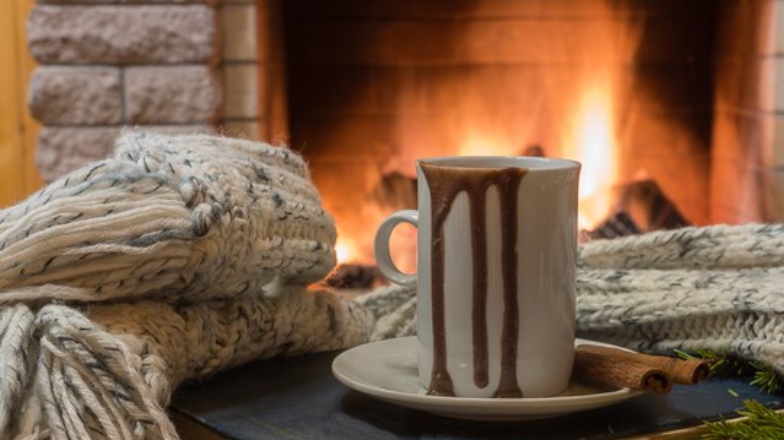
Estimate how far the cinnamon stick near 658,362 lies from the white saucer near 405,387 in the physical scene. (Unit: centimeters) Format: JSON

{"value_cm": 10.6}

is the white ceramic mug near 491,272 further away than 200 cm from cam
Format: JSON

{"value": false}

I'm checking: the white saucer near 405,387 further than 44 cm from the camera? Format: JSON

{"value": true}

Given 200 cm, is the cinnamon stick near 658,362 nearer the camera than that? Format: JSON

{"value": true}

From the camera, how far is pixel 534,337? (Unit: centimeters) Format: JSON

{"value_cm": 79.1}

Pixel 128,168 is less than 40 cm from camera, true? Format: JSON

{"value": false}

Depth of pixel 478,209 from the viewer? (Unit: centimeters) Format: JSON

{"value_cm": 77.9}

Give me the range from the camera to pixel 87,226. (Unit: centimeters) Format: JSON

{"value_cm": 77.5}

